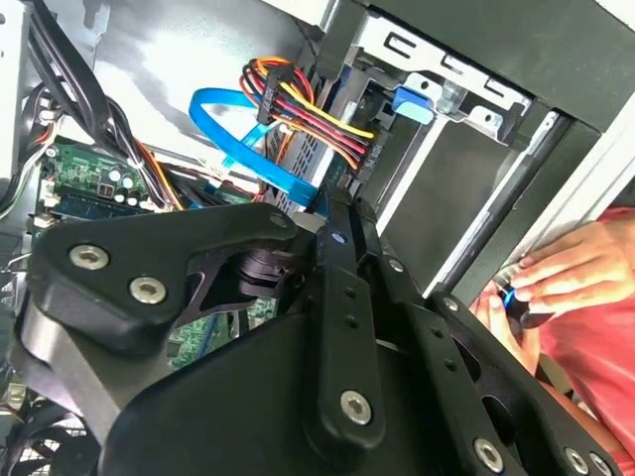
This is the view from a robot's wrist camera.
<question>For this image, determine the depth of point (x=26, y=17). Answer in a sentence.</question>
<answer>Its depth is about 12.1 centimetres.</answer>
<question>Does the camera see point (x=19, y=19) from a shorter distance than point (x=297, y=323)? (Y/N)</question>
<answer>N</answer>
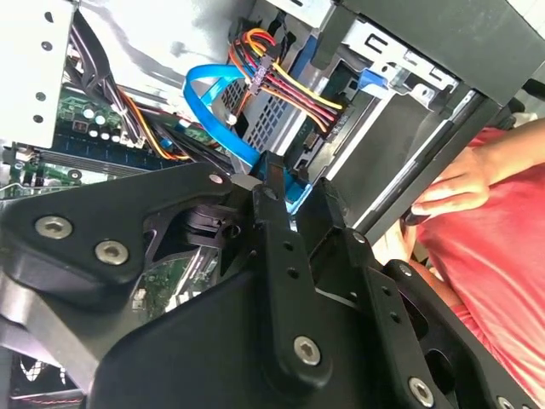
<question>For this image, determine the depth of point (x=505, y=300). Answer in a sentence.</question>
<answer>Its depth is about 65.1 centimetres.</answer>
<question>Does the camera see point (x=521, y=91) from a shorter distance than point (x=514, y=158)? (Y/N)</question>
<answer>N</answer>
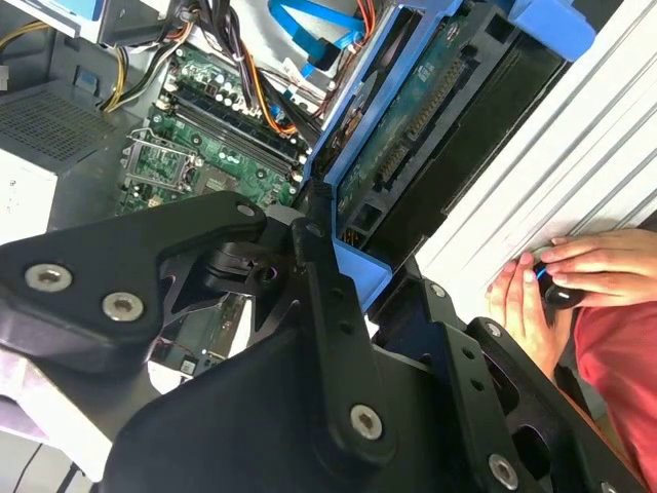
<question>For this image, determine the depth of point (x=529, y=335). Answer in a sentence.</question>
<answer>Its depth is about 49.3 centimetres.</answer>
<question>Does the camera see point (x=339, y=207) from a shorter distance than point (x=227, y=175)? (Y/N)</question>
<answer>Y</answer>
